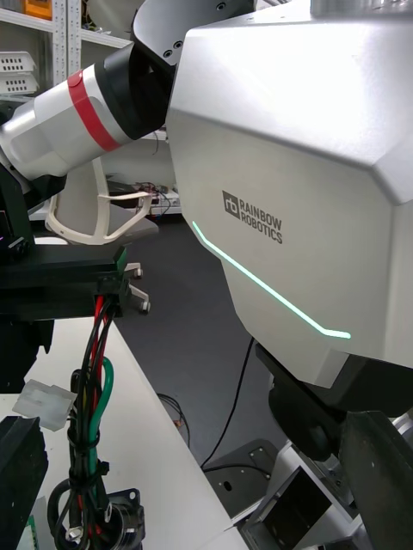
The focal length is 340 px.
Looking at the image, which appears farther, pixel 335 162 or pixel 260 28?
pixel 260 28

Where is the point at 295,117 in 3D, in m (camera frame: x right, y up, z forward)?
(0.043, 0.074, 0.158)

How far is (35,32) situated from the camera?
2.36 meters

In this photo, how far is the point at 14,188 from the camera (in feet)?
0.57

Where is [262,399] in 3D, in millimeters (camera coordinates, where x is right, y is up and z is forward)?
(298, -633, 1692)

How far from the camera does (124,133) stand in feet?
1.23

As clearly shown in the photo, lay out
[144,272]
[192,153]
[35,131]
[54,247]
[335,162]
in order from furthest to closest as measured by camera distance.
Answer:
1. [144,272]
2. [35,131]
3. [192,153]
4. [54,247]
5. [335,162]

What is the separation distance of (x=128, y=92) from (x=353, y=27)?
0.846 ft

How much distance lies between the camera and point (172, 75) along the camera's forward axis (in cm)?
29.9

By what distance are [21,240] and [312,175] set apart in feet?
0.46

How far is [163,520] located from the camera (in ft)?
1.35

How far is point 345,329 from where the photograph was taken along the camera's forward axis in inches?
7.05

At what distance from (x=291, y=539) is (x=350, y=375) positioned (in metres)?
0.66

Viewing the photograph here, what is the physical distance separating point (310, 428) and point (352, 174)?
0.34 m

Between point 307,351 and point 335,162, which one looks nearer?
point 335,162

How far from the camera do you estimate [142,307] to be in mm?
2174

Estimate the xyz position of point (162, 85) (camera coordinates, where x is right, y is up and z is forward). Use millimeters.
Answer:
(-44, 200, 355)

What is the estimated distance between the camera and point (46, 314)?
0.17 m

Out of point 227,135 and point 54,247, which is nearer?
point 54,247

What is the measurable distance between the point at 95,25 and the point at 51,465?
289.8 cm

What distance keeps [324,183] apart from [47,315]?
0.14 m

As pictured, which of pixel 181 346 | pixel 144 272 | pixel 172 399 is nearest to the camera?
pixel 172 399

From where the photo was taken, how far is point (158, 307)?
2.26m
